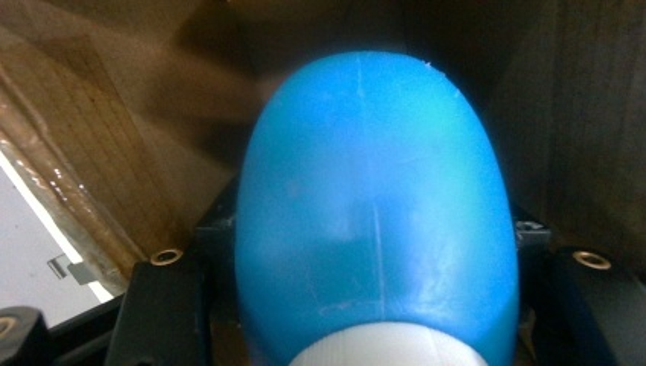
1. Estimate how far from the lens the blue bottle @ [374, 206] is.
I'd estimate 6.5 centimeters.
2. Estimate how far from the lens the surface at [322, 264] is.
I'd estimate 6.4 centimeters.
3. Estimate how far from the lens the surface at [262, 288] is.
I'd estimate 6.8 centimeters.
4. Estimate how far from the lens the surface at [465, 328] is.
I'd estimate 6.1 centimeters.
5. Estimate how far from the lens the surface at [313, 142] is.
I'd estimate 7.2 centimeters.
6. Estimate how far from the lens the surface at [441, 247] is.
I'd estimate 6.3 centimeters.
